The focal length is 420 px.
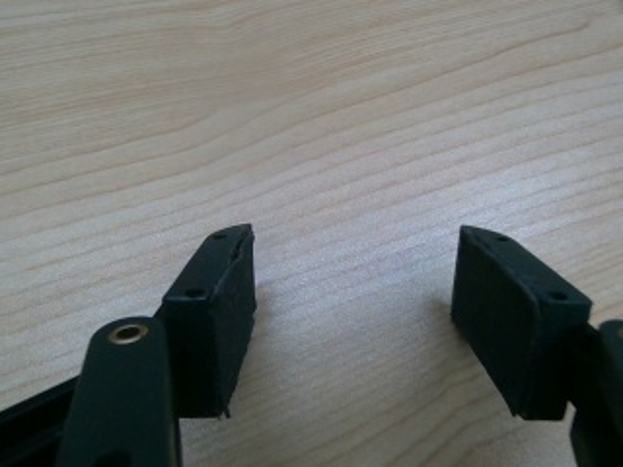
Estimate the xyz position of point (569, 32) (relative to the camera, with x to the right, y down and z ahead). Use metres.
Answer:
(0.104, -0.081, 0.168)

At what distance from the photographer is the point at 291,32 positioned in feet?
0.554

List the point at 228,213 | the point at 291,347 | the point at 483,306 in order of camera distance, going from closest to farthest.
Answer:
the point at 483,306
the point at 291,347
the point at 228,213

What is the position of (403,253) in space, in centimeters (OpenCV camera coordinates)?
(2.5, 0.6, 11.6)

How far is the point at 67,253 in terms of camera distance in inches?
4.60

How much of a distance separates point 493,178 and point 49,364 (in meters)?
0.132

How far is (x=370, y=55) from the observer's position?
0.528 ft

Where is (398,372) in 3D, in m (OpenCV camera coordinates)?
(0.021, 0.033, 0.100)

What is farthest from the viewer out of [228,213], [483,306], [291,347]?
[228,213]

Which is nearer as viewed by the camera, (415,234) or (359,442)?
(359,442)

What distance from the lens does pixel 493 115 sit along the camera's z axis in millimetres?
144

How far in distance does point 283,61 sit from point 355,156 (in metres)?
0.053

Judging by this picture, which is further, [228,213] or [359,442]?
[228,213]

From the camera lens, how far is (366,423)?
94 millimetres

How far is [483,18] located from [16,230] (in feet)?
0.611

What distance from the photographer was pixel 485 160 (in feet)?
0.438

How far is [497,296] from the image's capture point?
7.6 cm

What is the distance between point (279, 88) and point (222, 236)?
0.267 feet

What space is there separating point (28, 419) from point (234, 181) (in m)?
0.083

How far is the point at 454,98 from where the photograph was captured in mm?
149

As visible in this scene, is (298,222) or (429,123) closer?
(298,222)

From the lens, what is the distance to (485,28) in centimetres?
17.0

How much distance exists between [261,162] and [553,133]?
9.7 cm
